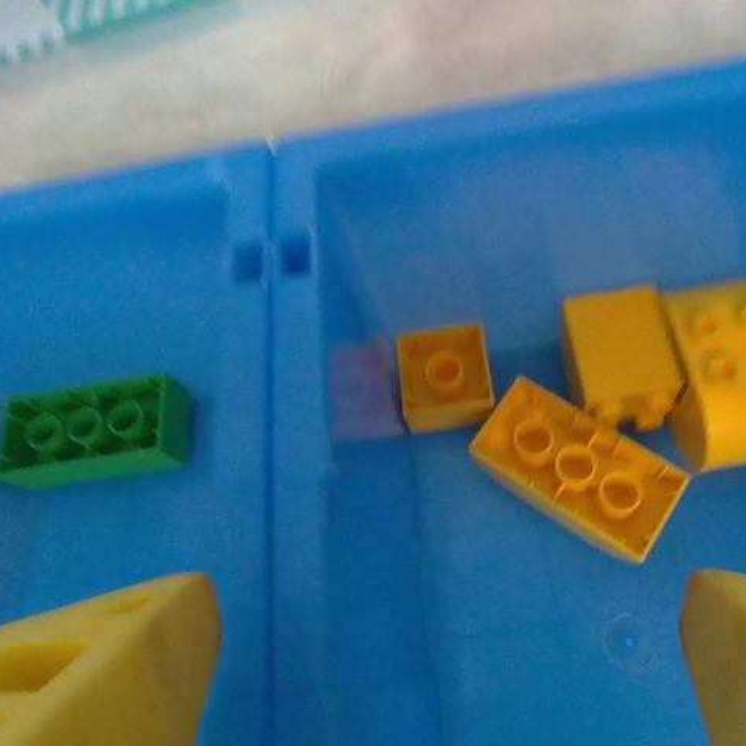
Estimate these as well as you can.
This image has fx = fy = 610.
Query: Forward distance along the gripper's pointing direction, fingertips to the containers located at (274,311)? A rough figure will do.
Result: roughly 6 cm
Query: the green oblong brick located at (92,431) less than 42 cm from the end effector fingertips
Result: yes
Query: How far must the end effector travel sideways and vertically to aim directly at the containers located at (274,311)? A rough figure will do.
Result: left 4 cm; up 3 cm
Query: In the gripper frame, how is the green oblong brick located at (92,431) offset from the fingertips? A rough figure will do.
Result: left 13 cm; down 4 cm; forward 12 cm
